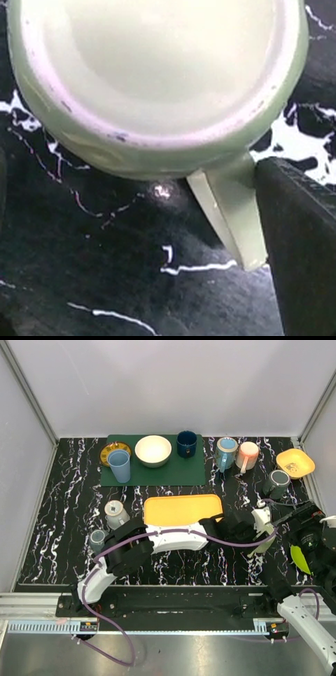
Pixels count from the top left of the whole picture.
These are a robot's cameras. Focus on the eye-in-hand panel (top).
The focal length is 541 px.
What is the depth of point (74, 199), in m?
0.217
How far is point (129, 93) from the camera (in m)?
0.135
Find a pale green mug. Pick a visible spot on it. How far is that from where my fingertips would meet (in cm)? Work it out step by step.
Where the fingertips would meet: at (133, 170), depth ~ 14.9 cm
Pale green mug: at (158, 27), depth ~ 13.7 cm
Ahead = object depth - fingertip depth = 13.7 - 14.9 = -1.2 cm
Right of the fingertips ~ 0.6 cm
Down from the fingertips ~ -3.8 cm
Straight-line distance = sqrt(ahead**2 + right**2 + down**2) = sqrt((-1.2)**2 + 0.6**2 + (-3.8)**2) = 4.0 cm
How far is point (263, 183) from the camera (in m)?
0.144
